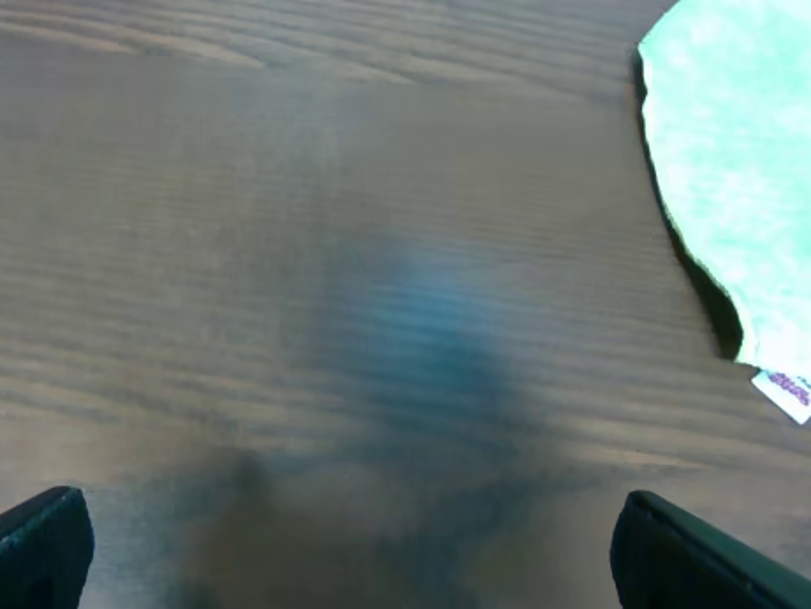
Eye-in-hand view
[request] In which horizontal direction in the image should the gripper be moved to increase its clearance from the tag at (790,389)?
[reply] left
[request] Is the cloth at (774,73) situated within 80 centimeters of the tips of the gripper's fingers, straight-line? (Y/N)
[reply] Y
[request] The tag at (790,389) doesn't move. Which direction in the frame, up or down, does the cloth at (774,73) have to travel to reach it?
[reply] down
